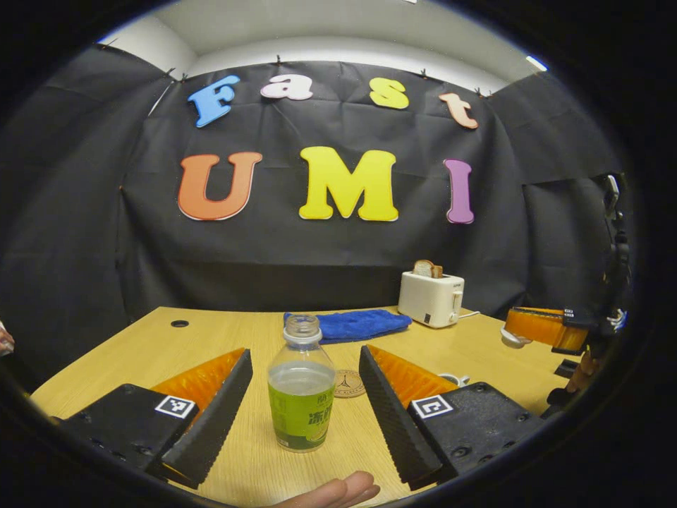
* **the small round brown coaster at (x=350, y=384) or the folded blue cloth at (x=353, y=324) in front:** small round brown coaster
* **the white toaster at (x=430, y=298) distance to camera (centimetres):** 58.1
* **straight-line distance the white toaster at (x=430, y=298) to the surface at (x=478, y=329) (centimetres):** 19.8
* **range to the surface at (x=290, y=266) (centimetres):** 66.3
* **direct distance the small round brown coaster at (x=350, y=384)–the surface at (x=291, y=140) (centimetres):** 79.2
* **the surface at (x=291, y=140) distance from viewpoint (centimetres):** 67.7
